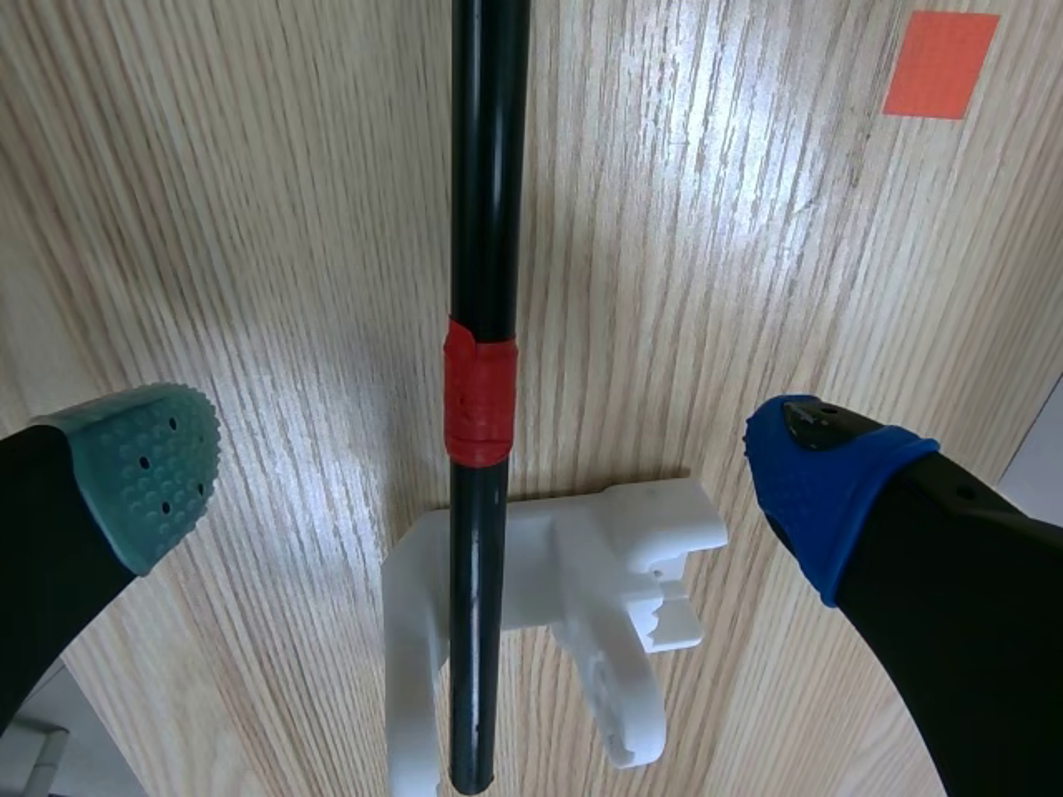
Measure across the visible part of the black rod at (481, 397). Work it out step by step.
Actual size ≈ 1.3 cm
Opposite edges: (444, 397), (516, 398)
Size in pixels = √((516 - 444)² + (398 - 397)²) = 72 px
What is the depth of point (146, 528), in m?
0.091
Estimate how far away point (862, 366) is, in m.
0.168
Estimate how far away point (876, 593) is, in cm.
8.3
